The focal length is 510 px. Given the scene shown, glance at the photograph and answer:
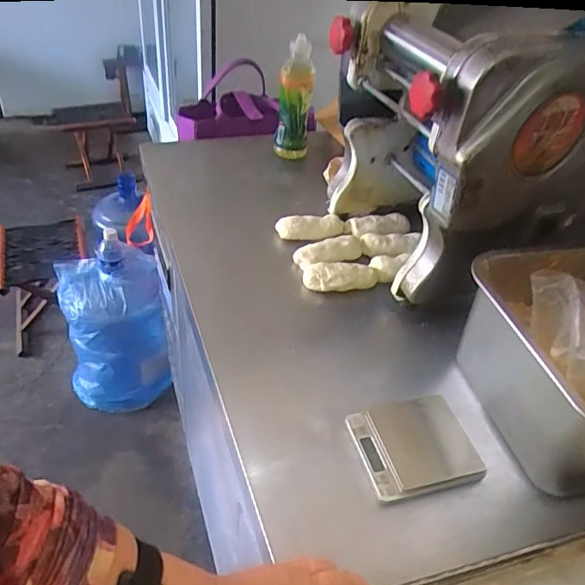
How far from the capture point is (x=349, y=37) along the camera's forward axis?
0.691 meters

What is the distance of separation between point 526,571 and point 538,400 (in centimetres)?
16.4

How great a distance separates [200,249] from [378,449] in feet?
1.885

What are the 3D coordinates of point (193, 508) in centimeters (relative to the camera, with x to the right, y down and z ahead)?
(-24.7, 53.6, 126.3)

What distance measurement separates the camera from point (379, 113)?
79.9 centimetres

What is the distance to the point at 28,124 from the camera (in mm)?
2178

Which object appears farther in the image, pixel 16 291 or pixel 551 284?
pixel 16 291

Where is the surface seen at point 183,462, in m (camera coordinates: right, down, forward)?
(-0.290, 0.453, 1.355)

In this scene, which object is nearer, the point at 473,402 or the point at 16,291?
the point at 473,402

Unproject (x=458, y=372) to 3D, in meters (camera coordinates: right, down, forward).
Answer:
(0.217, 0.104, 0.662)

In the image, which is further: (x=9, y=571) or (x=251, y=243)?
(x=251, y=243)

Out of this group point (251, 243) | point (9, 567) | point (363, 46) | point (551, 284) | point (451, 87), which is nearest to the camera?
point (9, 567)

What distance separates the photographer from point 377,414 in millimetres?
581

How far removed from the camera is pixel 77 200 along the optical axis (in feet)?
7.132

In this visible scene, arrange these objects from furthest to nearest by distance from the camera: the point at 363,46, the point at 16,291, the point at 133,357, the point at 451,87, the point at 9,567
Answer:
the point at 16,291 > the point at 133,357 > the point at 363,46 > the point at 451,87 > the point at 9,567

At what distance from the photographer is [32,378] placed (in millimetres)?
1469

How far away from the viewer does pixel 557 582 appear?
1.501ft

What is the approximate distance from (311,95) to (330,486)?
2.517ft

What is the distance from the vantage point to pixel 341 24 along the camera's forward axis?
2.241 feet

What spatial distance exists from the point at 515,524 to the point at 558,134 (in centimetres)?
42.5

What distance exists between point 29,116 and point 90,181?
366 mm

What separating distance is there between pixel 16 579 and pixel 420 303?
0.573 meters

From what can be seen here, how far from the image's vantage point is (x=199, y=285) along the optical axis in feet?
3.078
